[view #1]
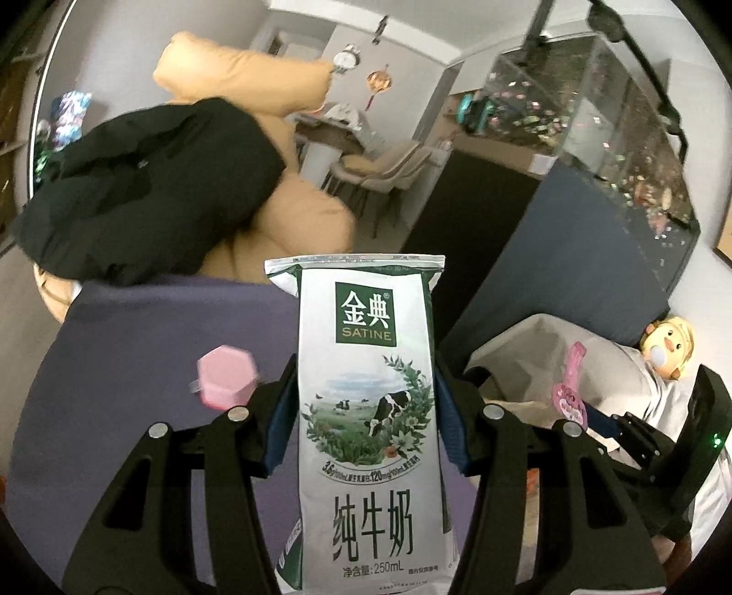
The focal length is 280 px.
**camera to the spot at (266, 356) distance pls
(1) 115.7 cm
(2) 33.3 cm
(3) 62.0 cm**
(2) 33.3 cm

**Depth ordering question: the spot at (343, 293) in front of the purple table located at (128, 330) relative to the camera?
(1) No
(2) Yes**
(2) Yes

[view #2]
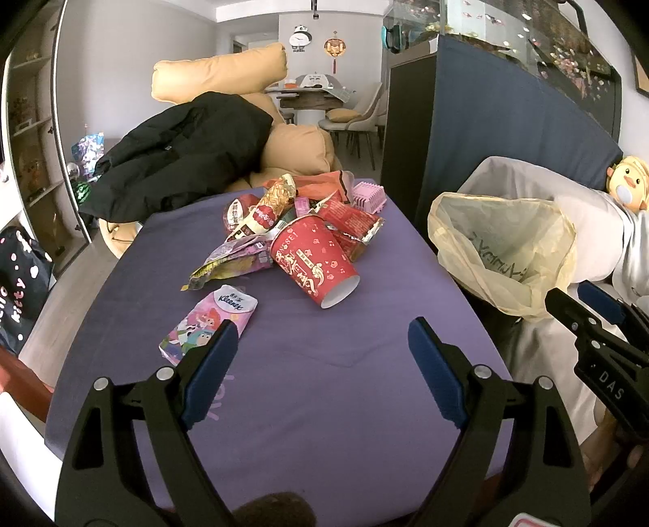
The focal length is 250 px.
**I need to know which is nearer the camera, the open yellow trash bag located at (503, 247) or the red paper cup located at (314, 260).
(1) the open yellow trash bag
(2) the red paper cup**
(2) the red paper cup

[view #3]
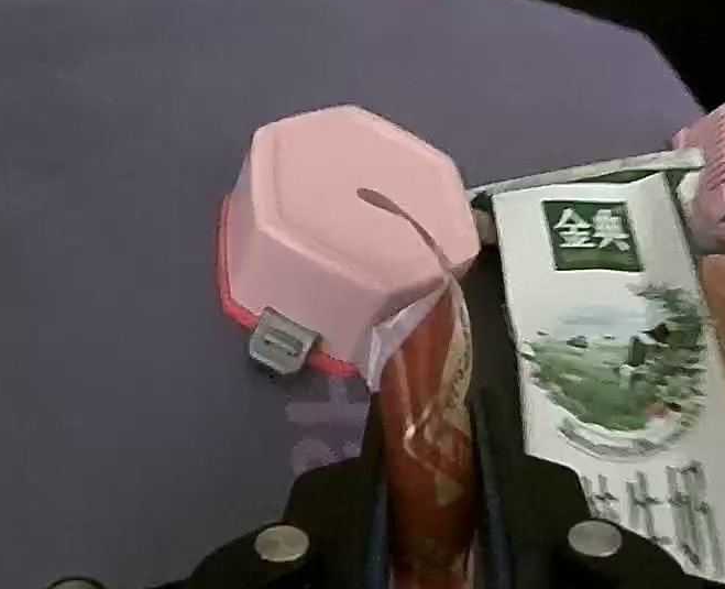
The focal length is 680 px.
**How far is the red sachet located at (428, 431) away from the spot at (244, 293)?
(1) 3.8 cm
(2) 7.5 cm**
(2) 7.5 cm

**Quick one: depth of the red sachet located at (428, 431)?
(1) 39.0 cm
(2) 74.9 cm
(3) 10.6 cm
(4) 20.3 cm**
(3) 10.6 cm

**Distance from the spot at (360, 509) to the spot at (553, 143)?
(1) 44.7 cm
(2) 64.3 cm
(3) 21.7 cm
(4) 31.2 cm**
(3) 21.7 cm

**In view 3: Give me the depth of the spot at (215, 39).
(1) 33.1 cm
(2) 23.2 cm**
(2) 23.2 cm

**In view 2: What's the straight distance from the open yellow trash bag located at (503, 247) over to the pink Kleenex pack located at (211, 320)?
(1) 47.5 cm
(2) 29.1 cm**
(1) 47.5 cm

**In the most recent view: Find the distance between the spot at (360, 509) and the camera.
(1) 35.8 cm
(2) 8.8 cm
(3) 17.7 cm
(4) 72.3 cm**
(2) 8.8 cm

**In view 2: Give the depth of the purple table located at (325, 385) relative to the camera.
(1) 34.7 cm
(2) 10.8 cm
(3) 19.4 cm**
(3) 19.4 cm

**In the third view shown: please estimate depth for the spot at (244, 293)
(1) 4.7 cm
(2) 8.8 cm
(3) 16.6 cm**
(3) 16.6 cm

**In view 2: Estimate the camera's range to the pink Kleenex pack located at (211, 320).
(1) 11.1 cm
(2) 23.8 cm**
(2) 23.8 cm

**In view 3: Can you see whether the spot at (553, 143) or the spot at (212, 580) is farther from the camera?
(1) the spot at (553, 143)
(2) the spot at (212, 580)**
(1) the spot at (553, 143)

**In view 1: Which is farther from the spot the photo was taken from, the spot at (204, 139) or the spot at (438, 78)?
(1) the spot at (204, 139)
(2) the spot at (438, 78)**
(2) the spot at (438, 78)

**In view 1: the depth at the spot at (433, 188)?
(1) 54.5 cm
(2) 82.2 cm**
(2) 82.2 cm

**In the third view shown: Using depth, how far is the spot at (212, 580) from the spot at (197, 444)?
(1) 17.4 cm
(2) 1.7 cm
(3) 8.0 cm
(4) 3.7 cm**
(3) 8.0 cm

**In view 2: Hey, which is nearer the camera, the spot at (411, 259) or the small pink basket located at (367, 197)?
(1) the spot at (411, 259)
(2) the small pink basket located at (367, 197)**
(1) the spot at (411, 259)

